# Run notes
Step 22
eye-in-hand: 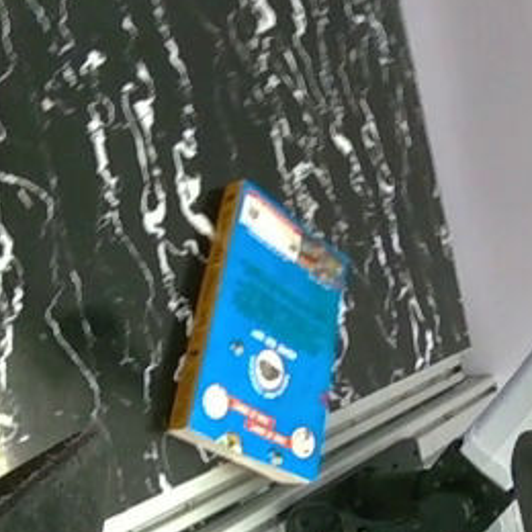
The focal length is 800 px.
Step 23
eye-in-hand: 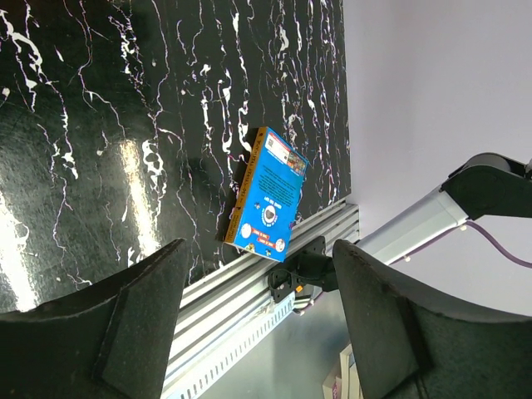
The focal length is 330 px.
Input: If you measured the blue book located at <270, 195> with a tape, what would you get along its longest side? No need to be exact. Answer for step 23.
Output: It's 20 centimeters long.
